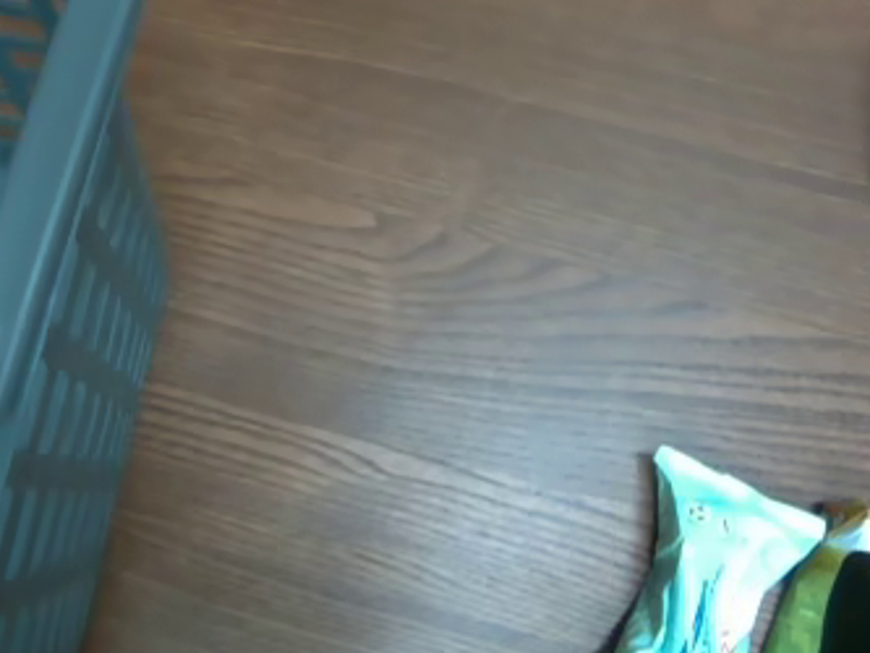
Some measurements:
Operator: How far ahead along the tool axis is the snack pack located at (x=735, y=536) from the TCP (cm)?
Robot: 24.7 cm
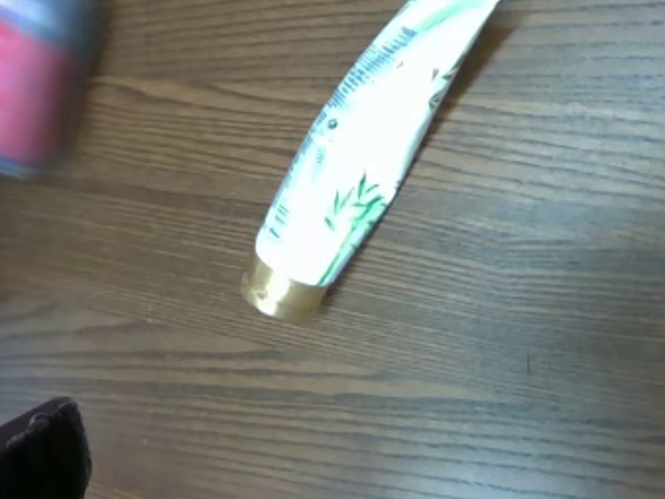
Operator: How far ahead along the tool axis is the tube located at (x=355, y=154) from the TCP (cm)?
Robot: 24.4 cm
